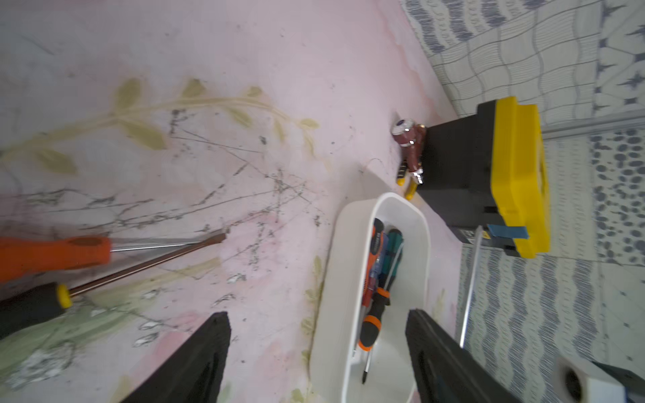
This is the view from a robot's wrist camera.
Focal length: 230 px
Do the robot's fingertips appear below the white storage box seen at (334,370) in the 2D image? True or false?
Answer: False
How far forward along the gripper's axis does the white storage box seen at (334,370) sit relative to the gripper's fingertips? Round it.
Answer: 0.06m
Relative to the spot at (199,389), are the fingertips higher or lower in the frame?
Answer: Higher
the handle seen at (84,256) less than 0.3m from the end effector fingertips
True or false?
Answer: True
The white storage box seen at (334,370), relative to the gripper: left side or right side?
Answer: Right
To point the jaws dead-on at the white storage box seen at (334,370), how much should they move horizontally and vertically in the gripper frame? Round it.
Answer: Right by 0.02m, down by 0.16m
